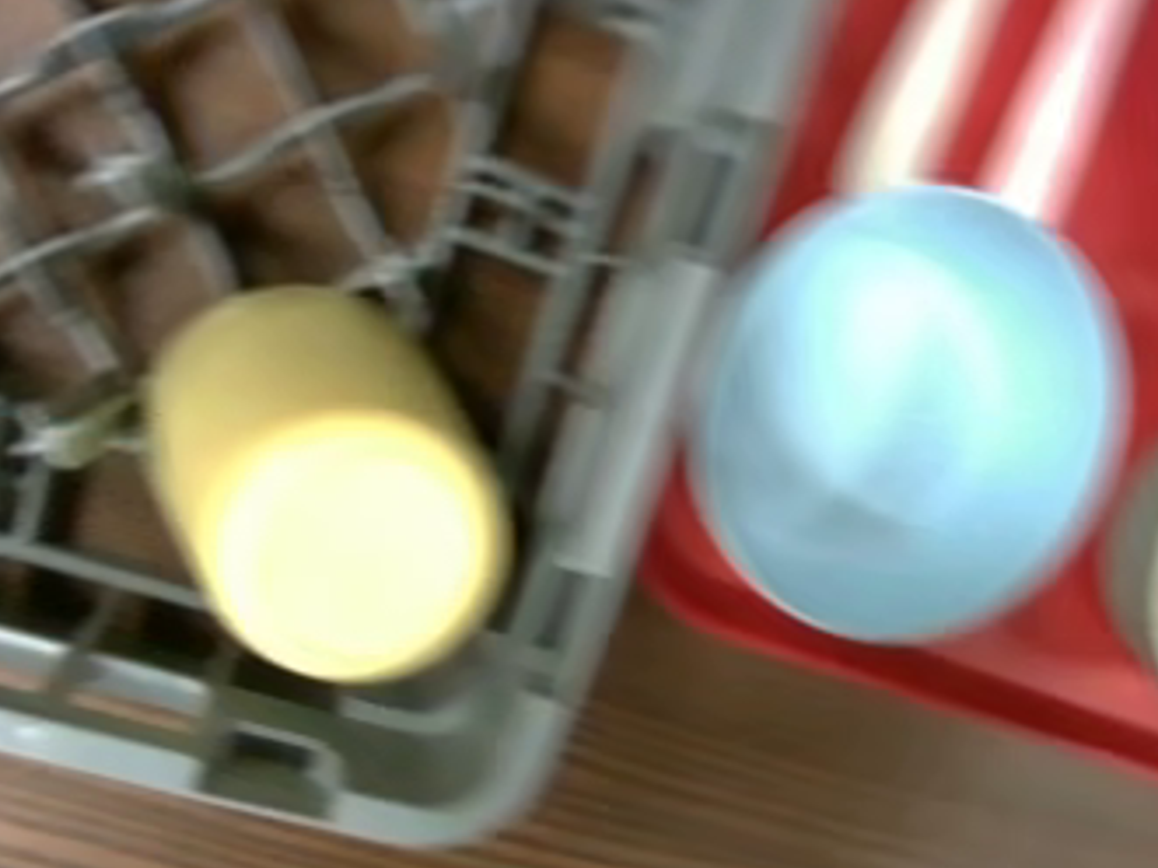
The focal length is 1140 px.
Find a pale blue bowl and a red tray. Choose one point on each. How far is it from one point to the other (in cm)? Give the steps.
Pale blue bowl: at (914, 400), depth ~ 34.3 cm
Red tray: at (1047, 673), depth ~ 38.1 cm
Gap across the image ~ 10.2 cm
Depth gap = 38.1 - 34.3 = 3.8 cm
Straight-line distance = sqrt(gap across the image**2 + depth gap**2) = sqrt(10.2**2 + 3.8**2) = 10.9 cm
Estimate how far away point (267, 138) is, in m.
0.29
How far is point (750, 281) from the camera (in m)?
0.28
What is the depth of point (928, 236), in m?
0.31
